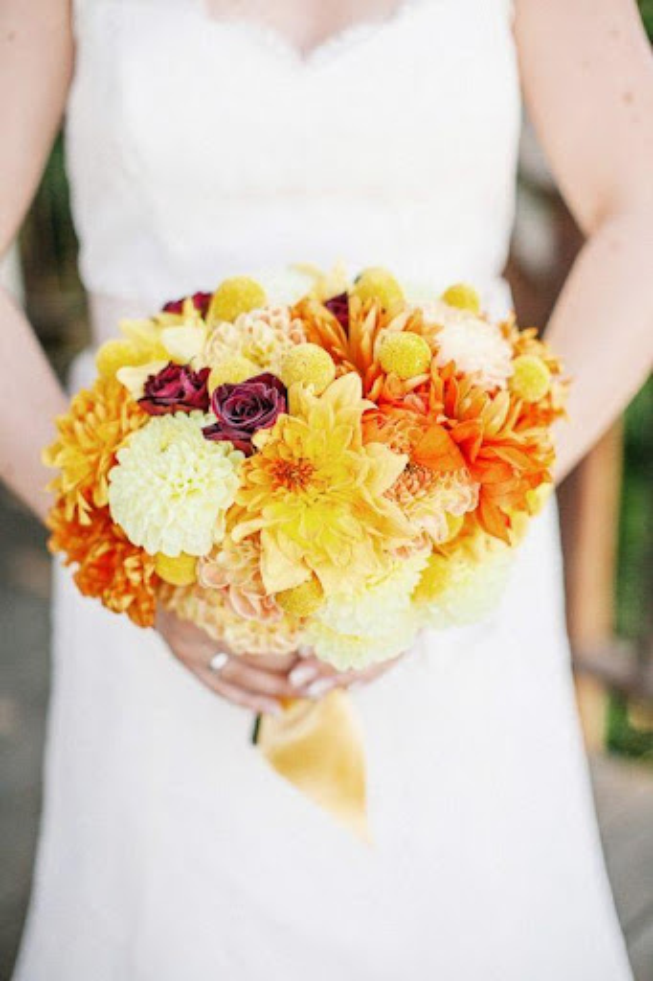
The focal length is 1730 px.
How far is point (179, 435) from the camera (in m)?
0.95
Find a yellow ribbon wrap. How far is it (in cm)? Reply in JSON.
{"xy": [320, 755], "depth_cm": 113.4}
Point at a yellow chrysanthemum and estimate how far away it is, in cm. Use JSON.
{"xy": [322, 493], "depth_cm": 91.2}
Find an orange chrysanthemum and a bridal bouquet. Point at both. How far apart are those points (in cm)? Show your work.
Orange chrysanthemum: at (495, 445), depth ≈ 94.5 cm
Bridal bouquet: at (307, 464), depth ≈ 91.2 cm
Offset across the image ≈ 10.3 cm
Depth offset = 94.5 − 91.2 = 3.3 cm
Total distance = √(offset across the image² + depth offset²) = √(10.3² + 3.3²) = 10.8 cm
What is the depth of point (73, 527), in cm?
100.5
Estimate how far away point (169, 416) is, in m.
0.96
